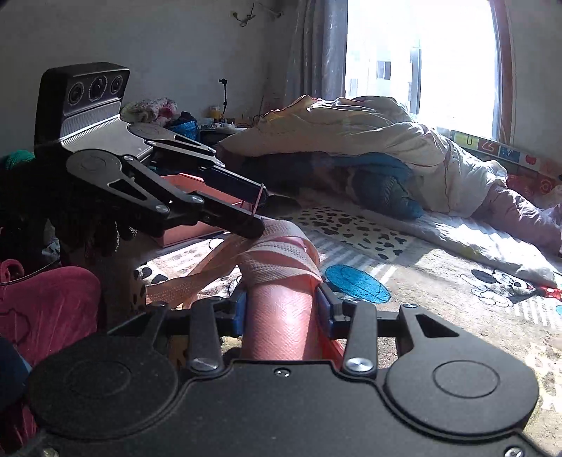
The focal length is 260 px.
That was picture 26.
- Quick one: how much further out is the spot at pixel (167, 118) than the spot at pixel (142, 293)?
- 113.9 centimeters
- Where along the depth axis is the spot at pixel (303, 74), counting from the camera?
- 209.5 centimeters
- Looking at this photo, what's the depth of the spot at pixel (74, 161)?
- 12.1 centimeters
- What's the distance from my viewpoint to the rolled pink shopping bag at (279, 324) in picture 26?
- 10.6 centimeters
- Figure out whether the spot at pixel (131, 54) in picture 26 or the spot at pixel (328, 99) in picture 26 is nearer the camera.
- The spot at pixel (131, 54) in picture 26
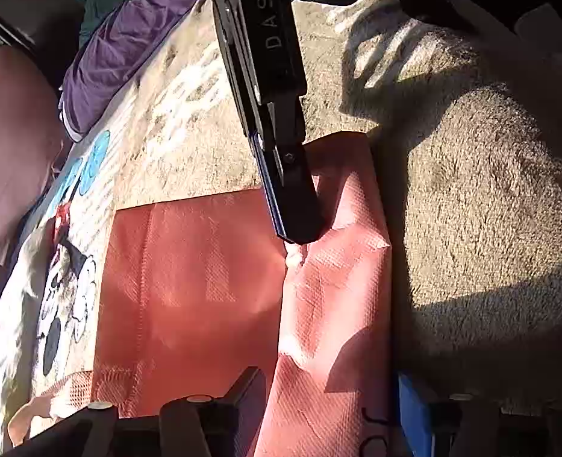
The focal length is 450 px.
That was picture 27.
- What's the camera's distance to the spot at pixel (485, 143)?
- 16.9 centimeters
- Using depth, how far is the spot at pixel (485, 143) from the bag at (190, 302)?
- 15.2 centimeters
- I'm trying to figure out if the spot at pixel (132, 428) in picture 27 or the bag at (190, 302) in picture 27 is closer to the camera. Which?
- The spot at pixel (132, 428) in picture 27
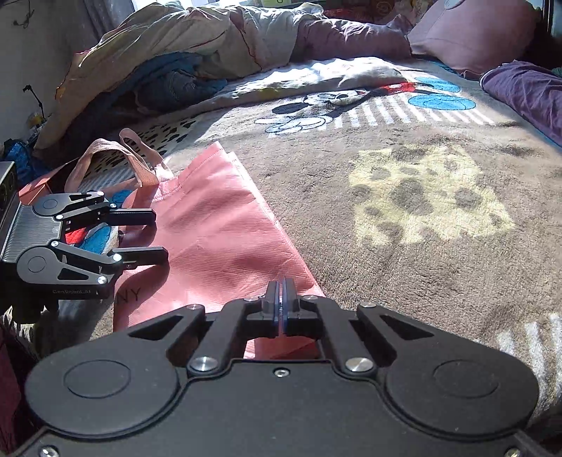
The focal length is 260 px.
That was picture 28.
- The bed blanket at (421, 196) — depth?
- 19.9 centimeters
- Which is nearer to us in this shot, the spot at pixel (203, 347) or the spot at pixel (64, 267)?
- The spot at pixel (203, 347)
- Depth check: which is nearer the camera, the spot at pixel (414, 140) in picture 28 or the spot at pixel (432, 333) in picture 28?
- The spot at pixel (432, 333) in picture 28
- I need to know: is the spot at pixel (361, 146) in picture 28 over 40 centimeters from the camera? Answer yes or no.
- No
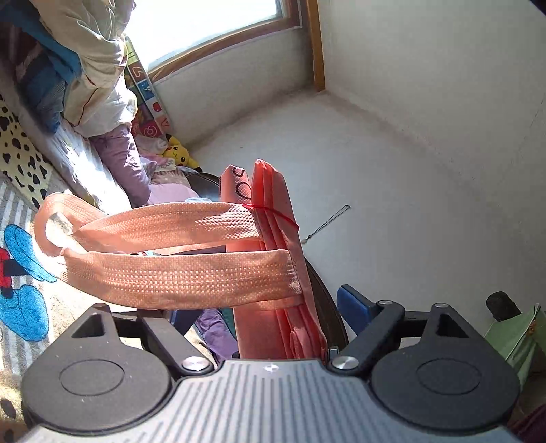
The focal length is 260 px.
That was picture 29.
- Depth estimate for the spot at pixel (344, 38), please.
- 173.0 centimeters
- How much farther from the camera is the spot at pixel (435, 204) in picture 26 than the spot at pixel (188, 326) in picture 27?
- 67.6 centimeters
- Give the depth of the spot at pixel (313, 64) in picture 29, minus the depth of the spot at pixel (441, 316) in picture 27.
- 201.6 centimeters
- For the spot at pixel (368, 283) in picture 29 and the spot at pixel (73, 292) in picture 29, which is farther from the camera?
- The spot at pixel (368, 283) in picture 29
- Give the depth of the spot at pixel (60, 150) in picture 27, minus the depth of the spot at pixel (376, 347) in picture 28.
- 72.9 centimeters
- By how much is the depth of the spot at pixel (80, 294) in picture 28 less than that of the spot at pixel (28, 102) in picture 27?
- 65.6 centimeters
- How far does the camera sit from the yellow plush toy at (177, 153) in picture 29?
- 190.4 centimeters
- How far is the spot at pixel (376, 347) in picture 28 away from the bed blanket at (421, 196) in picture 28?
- 17.0 centimeters
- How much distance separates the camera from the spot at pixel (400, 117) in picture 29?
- 179.4 centimeters
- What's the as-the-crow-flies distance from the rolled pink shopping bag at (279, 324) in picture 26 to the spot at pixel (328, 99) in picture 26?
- 222.9 centimeters
